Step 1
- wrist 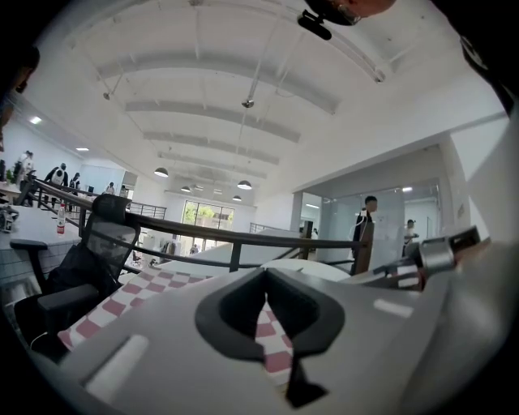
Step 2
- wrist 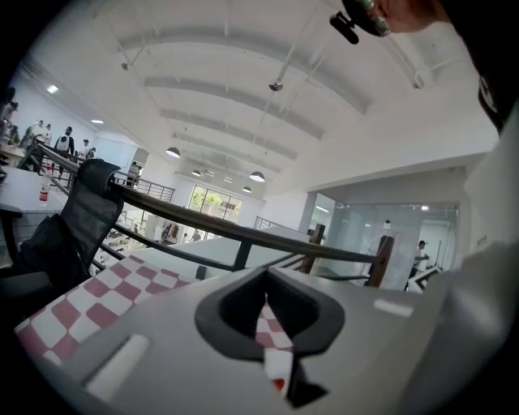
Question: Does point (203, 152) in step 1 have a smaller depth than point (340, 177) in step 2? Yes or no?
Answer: no

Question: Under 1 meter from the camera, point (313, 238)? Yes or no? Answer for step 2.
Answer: no

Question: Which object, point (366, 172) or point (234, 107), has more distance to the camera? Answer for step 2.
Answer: point (234, 107)

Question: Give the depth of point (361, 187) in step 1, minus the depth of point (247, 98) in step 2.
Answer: 0.40 meters

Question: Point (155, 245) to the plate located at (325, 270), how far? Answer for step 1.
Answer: ~7.59 meters

